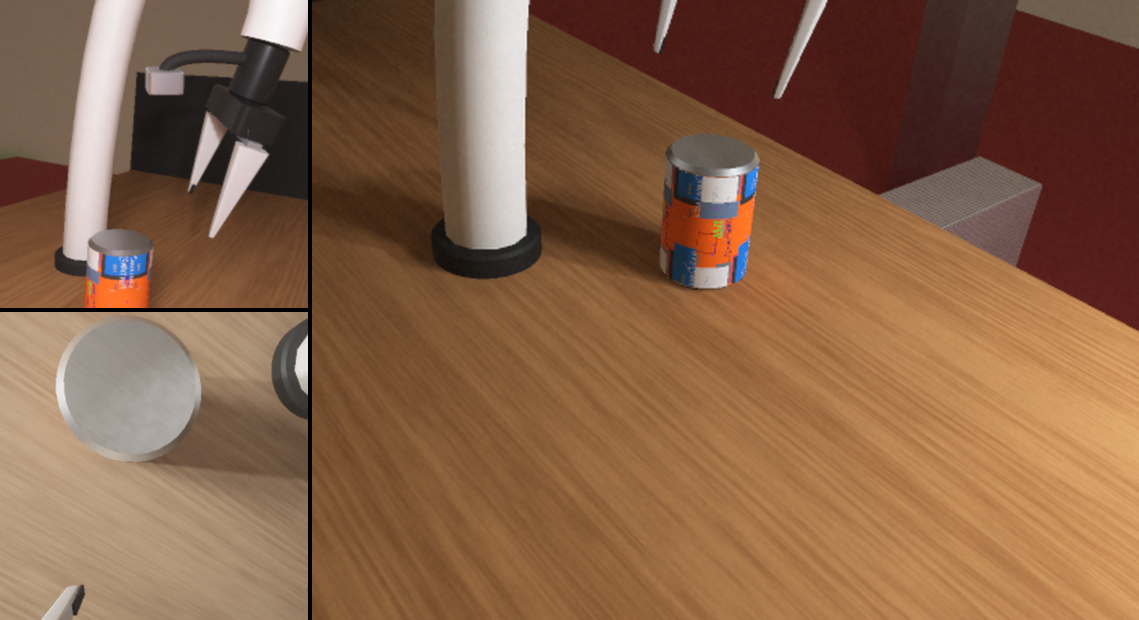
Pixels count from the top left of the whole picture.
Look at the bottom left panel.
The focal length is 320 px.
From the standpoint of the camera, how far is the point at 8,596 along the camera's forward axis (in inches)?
10.45

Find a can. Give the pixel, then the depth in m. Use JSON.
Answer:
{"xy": [128, 389], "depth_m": 0.164}

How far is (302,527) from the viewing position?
0.299 m

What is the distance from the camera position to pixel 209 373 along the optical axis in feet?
0.925

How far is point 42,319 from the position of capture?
26.3cm

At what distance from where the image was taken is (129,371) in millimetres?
164

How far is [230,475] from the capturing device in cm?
28.8

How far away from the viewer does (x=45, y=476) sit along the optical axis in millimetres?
267

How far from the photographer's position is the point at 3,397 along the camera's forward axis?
0.856 ft
